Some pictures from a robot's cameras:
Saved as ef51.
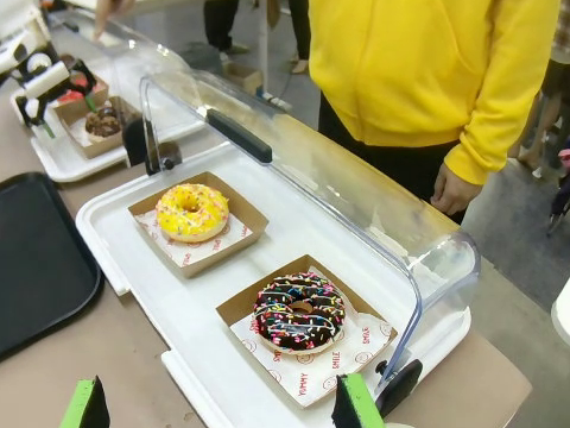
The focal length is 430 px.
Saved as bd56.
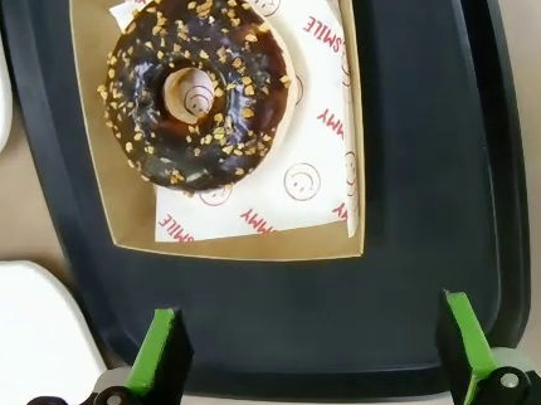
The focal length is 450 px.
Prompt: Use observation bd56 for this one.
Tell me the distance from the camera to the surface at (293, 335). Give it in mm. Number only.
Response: 257

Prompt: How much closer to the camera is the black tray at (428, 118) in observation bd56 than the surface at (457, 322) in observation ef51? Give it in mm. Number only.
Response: 252

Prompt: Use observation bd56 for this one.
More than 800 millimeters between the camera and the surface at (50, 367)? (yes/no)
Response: no

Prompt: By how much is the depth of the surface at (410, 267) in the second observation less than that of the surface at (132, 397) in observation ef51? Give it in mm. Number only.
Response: 184

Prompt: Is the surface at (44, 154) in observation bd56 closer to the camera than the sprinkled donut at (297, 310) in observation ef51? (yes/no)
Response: yes

